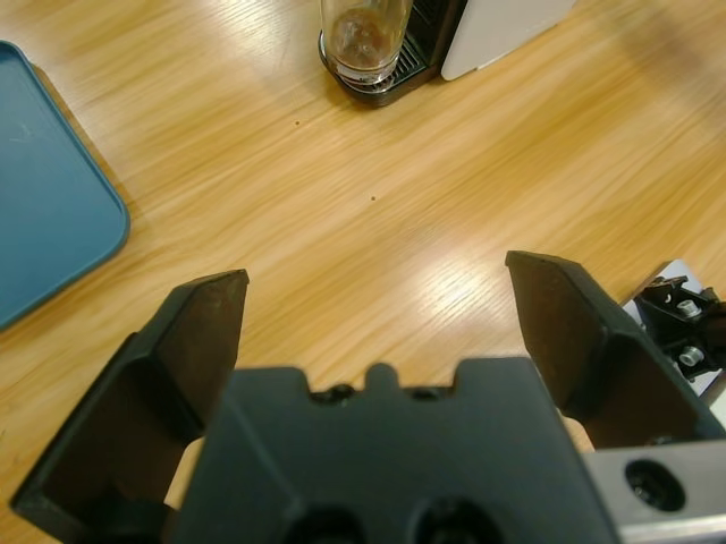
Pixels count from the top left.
Give me the depth of the spot at pixel <34, 390>. Answer in mm. Leave out the unit.
Answer:
249
How far does the spot at pixel <87, 371> lie from the point of view of this shot, in mm? Leave out the unit.
Answer:
255
which one is more distant the spot at pixel <436, 132> or the spot at pixel <143, 411>
Answer:
spot at pixel <436, 132>
Please determine how far apart the spot at pixel <143, 411> and the spot at pixel <684, 142> are. Answer in mm. Leave out the unit.
Answer:
521
Depth estimate for the spot at pixel <684, 142>, please. Answer in mm. Leave out the unit.
Answer:
358
